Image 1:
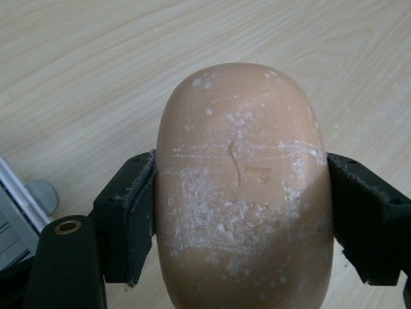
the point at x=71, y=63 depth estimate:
209 mm
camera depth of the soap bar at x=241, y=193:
74 mm
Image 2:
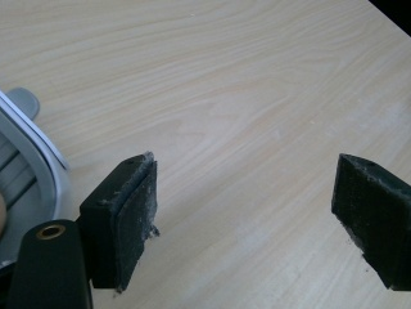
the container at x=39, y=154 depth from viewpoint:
123 mm
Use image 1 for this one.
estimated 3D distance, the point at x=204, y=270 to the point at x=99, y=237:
28 mm
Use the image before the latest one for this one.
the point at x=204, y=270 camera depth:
73 mm
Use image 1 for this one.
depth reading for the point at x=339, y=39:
276 mm
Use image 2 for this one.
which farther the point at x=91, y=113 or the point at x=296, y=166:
the point at x=296, y=166
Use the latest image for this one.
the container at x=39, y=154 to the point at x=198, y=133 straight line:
130 mm
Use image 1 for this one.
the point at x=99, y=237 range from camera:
69 mm
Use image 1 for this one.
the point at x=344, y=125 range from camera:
243 mm
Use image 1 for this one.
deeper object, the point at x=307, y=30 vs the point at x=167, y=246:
the point at x=307, y=30
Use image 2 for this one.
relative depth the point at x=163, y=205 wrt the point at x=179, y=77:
-63 mm
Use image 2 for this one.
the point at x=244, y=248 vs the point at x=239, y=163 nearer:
the point at x=244, y=248
